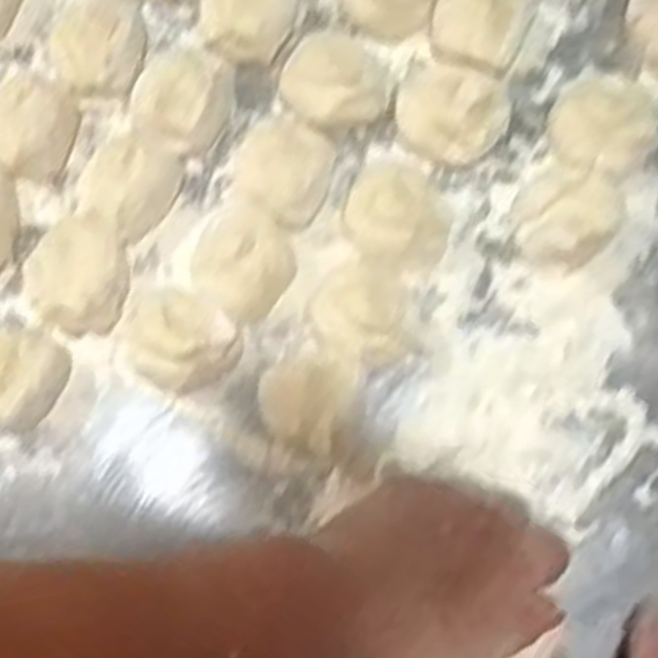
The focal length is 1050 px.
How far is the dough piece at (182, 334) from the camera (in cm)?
51.3
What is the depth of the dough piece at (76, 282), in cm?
52.6
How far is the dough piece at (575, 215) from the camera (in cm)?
52.0
